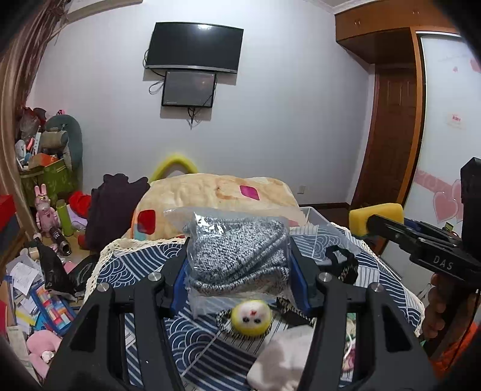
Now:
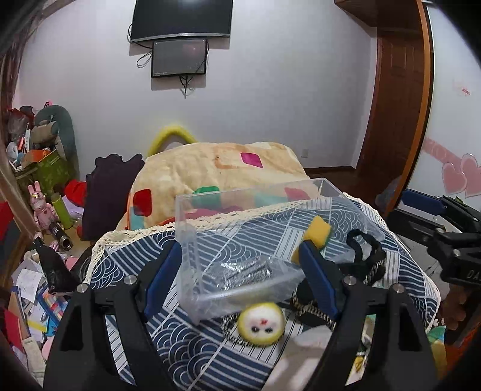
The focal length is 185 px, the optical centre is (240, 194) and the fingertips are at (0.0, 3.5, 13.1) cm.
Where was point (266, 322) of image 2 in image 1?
[255, 313]
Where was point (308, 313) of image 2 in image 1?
[291, 312]
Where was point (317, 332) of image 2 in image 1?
[300, 330]
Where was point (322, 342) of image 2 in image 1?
[305, 338]
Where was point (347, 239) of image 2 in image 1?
[326, 252]
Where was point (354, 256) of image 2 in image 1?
[332, 265]
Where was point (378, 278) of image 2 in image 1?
[353, 281]
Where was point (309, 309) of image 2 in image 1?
[292, 307]
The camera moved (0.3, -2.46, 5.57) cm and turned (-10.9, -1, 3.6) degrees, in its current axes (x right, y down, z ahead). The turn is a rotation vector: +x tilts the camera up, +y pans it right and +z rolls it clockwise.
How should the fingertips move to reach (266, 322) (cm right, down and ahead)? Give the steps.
Same point in image 1: (255, 313)
Lens distortion: too large to triangulate
Depth: about 14.4 cm
Right of the camera: about 2.4 cm
Down from the camera: about 12.1 cm
From the fingertips = (right, down, depth) - fingertips = (2.4, 12.1, 14.4) - (0.0, 3.5, 13.1) = (2.4, 8.6, 1.3) cm
If I closed now, would that point be between the fingertips? no
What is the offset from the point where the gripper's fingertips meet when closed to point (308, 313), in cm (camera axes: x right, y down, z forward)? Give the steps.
Same point in image 1: (291, 312)
Lens distortion: too large to triangulate
Depth: about 16.2 cm
Right of the camera: about 7.4 cm
Down from the camera: about 13.0 cm
From the fingertips = (right, down, depth) - fingertips = (7.4, 13.0, 16.2) - (0.0, 3.5, 13.1) = (7.4, 9.5, 3.1) cm
If I closed now, would that point be between the fingertips? no
